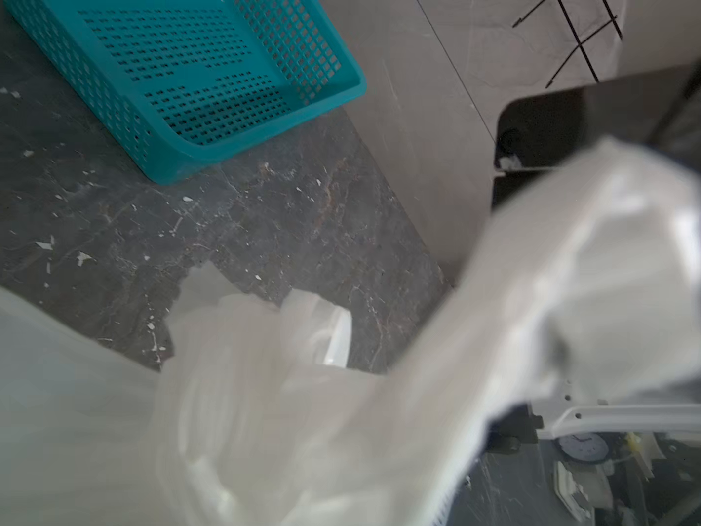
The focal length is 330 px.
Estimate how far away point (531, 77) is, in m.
0.524
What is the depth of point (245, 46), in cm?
49.1
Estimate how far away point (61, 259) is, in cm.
25.8
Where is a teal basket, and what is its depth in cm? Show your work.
Pixel: (196, 77)
Endpoints: (76, 91), (364, 91)
Apparent size = 364 - 76 = 288 px
Actual size ≈ 32.7 cm
Distance = focal length · actual size / apparent size = 330 · 32.7 / 288 = 37.5 cm
